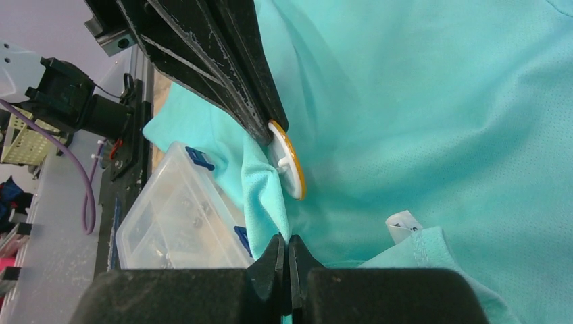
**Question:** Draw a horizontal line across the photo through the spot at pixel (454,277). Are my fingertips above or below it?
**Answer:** above

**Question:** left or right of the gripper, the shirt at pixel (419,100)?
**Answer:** right

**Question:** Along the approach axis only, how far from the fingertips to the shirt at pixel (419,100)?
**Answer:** 8.3 cm

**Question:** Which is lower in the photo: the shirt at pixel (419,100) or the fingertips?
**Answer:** the fingertips

